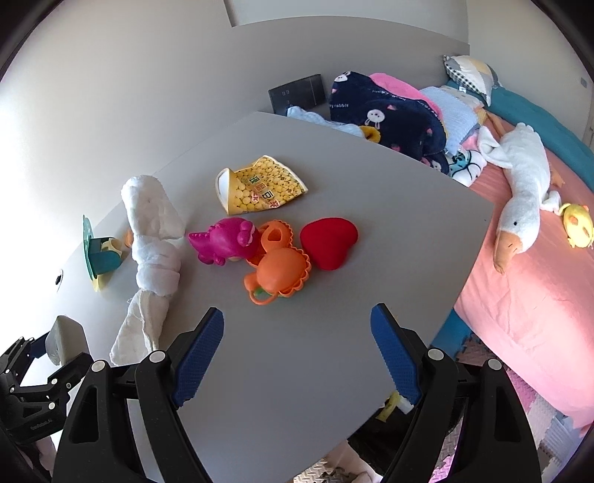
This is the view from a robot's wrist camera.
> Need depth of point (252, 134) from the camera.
about 36.9 centimeters
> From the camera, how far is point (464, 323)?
about 74.6 centimeters
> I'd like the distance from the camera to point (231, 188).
about 21.5 centimeters
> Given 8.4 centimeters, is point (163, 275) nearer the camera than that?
no
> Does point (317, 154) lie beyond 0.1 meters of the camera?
yes
